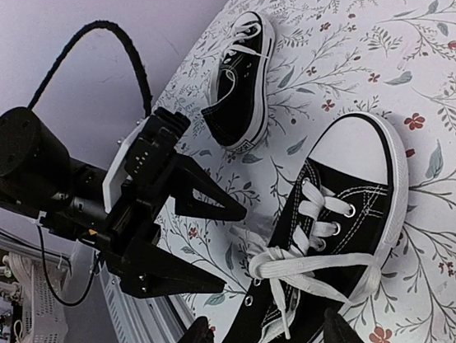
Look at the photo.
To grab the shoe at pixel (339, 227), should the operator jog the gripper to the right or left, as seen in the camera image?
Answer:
right
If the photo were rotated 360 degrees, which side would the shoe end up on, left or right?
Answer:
right
